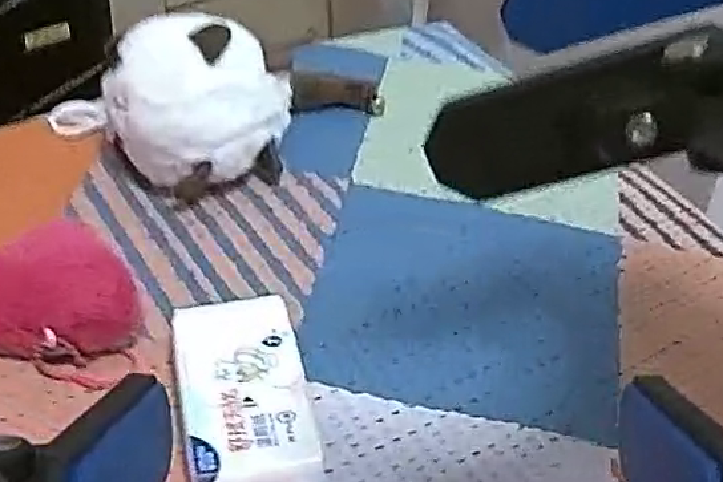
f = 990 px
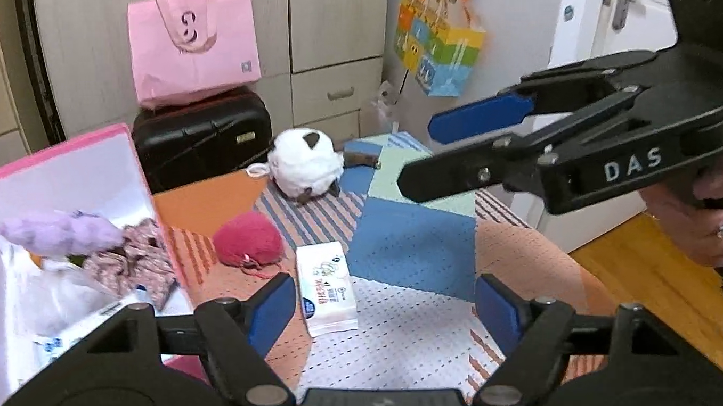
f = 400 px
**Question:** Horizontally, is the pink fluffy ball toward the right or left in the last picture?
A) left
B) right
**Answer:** A

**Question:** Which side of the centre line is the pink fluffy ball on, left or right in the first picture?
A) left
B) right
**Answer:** A

